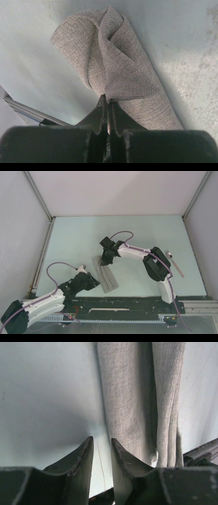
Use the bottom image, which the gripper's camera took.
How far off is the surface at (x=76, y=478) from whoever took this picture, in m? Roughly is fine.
0.07 meters
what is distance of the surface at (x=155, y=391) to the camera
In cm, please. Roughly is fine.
19 centimeters
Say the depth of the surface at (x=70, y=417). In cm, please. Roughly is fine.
13 centimeters
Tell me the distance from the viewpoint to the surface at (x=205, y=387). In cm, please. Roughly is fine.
34 centimeters
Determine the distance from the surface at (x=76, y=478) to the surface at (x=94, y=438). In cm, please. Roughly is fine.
8 centimeters
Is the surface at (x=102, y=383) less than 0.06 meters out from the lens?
No
